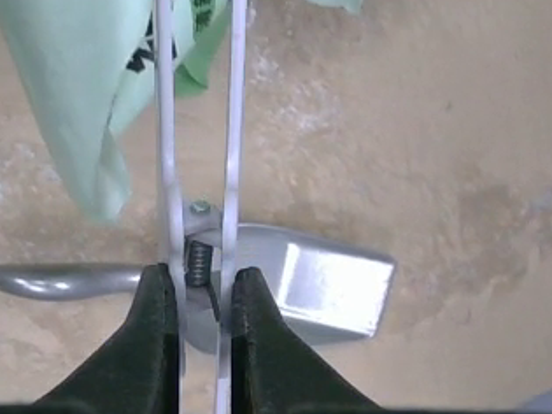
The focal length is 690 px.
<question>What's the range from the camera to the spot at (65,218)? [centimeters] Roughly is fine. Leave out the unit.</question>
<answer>38</answer>
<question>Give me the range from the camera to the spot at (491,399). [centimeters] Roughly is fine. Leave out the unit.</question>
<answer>52</answer>
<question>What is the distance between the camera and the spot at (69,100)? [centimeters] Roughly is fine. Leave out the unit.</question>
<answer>20</answer>
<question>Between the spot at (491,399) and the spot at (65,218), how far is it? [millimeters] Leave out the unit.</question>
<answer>340</answer>
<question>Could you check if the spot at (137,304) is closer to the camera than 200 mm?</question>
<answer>yes</answer>
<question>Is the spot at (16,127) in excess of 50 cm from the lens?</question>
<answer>no</answer>
